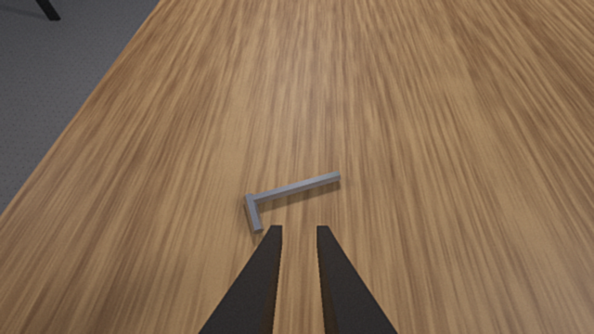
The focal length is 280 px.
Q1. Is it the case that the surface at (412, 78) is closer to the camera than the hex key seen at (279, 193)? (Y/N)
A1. N

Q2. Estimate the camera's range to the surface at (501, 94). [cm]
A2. I'd estimate 29.9 cm.

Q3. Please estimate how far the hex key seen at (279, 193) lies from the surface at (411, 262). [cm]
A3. The distance is about 10.8 cm.

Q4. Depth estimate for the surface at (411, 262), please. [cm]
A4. I'd estimate 19.5 cm.

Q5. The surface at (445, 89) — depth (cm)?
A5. That's 30.3 cm.

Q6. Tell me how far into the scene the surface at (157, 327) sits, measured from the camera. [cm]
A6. That's 17.1 cm.

